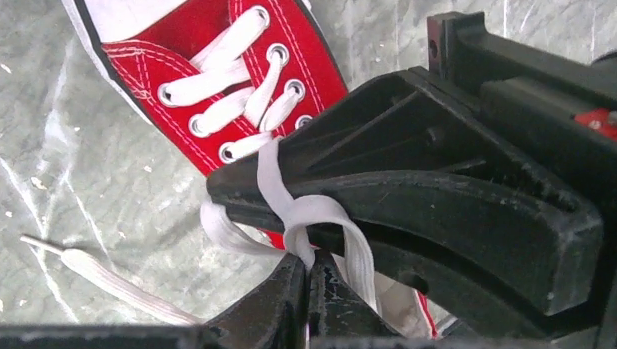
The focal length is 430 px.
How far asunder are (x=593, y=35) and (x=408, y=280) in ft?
0.884

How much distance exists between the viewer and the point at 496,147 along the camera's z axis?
0.326 ft

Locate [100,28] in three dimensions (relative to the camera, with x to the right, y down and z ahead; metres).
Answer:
(-0.075, -0.053, 0.162)

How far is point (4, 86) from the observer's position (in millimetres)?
193

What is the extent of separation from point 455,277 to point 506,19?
8.52 inches

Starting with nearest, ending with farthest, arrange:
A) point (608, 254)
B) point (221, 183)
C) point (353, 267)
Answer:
1. point (608, 254)
2. point (353, 267)
3. point (221, 183)

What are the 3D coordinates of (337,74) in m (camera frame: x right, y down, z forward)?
(0.014, -0.047, 0.205)

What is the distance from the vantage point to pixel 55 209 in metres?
0.215

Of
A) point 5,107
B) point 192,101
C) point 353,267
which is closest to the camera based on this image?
point 353,267

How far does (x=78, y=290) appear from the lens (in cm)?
23.0

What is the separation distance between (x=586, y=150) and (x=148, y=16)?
14.8 centimetres

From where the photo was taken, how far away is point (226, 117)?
0.179 metres

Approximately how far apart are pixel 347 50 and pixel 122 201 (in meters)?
0.142

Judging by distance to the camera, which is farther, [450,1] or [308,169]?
[450,1]

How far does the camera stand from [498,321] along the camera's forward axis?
100 mm

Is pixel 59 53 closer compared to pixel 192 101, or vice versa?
pixel 192 101

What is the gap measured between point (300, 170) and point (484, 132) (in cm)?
5.9

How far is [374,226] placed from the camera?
0.404 feet

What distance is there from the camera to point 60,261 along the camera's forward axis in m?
0.223

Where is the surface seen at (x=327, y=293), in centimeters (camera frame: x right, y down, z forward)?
(0.4, 2.7, 9.5)

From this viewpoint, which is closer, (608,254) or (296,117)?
(608,254)

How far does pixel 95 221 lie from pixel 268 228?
12.4 cm

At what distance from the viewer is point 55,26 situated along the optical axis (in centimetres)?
19.3
